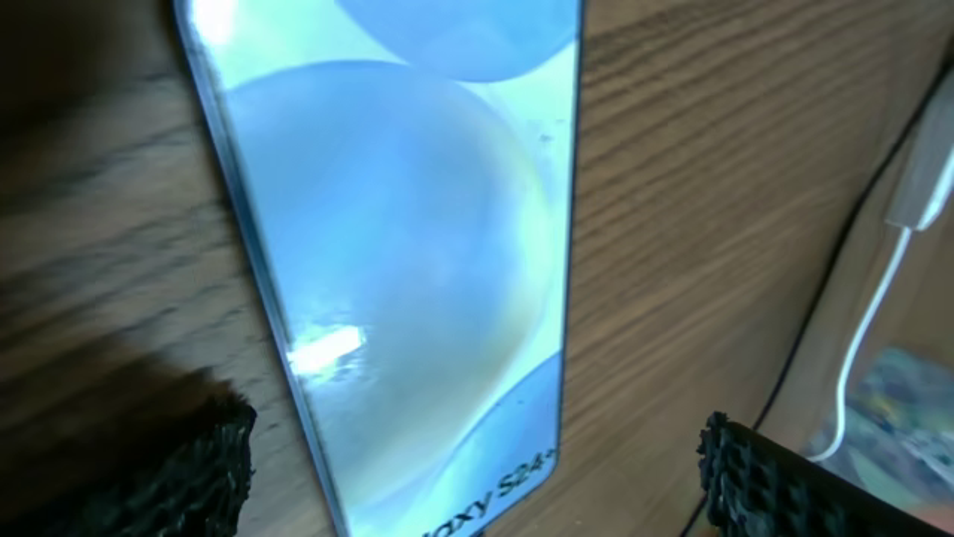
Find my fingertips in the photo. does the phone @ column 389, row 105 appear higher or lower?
Higher.
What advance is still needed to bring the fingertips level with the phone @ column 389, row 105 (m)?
0.016 meters forward.
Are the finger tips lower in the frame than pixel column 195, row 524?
No.
